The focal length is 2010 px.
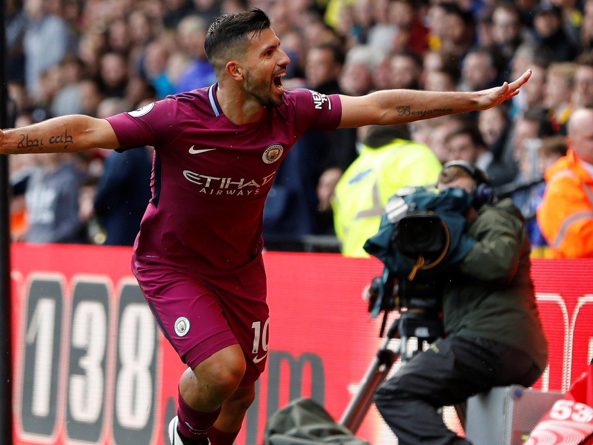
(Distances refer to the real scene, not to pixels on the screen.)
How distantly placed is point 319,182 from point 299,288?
4.09 m

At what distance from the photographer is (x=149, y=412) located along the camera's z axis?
15.9m

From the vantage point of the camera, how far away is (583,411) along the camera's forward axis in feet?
32.9

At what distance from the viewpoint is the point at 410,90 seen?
10.5 metres

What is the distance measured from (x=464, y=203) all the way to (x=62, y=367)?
268 inches

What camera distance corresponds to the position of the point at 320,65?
1938 centimetres

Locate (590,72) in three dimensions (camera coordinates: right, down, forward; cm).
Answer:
(236, -121, 1619)

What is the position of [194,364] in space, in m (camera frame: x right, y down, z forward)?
(-0.51, 0.72, 10.10)

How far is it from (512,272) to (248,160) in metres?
1.65

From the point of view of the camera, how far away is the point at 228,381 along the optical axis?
32.9ft

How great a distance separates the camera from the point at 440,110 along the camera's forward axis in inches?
409

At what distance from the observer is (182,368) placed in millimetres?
15613

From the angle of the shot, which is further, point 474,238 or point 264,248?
point 264,248

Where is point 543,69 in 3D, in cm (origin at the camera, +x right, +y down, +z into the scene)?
(214, -133, 1747)

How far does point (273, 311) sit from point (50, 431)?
3.08 metres

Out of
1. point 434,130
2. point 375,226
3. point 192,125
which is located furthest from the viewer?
point 434,130

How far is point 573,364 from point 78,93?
14126mm

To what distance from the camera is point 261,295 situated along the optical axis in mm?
11147

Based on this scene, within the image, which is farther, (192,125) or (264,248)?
(264,248)

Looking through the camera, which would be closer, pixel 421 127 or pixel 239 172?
pixel 239 172

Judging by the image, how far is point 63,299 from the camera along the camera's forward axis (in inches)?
685

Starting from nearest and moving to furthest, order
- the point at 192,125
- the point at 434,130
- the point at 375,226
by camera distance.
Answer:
the point at 192,125 < the point at 375,226 < the point at 434,130

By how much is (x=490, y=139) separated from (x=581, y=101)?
70.4 inches
